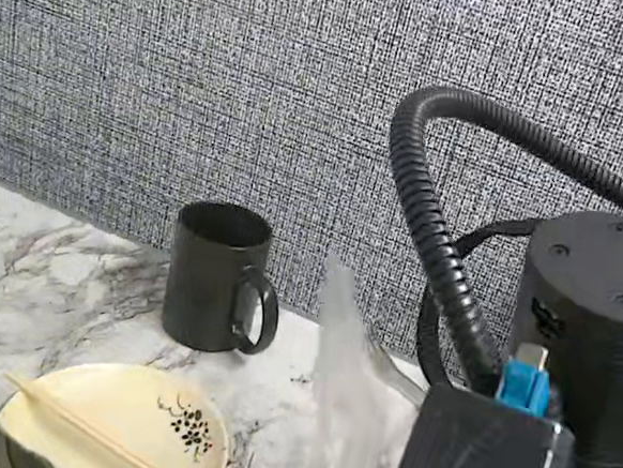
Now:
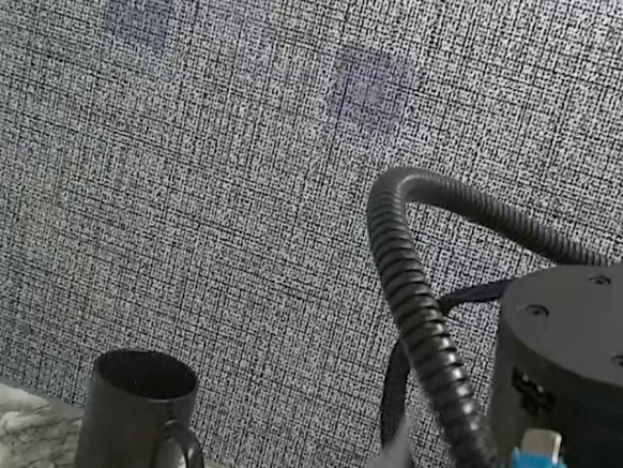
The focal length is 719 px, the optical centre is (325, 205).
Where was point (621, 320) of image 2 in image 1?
moved
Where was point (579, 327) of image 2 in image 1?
moved
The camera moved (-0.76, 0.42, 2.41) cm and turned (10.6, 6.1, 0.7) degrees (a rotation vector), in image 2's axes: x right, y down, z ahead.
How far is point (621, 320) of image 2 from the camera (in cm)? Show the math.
Match in image 1: it moved, so can't triangulate
Estimated depth ≈ 17.8 cm
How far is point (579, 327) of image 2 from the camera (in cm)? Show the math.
Match in image 1: it moved, so can't triangulate
Estimated depth ≈ 17.7 cm
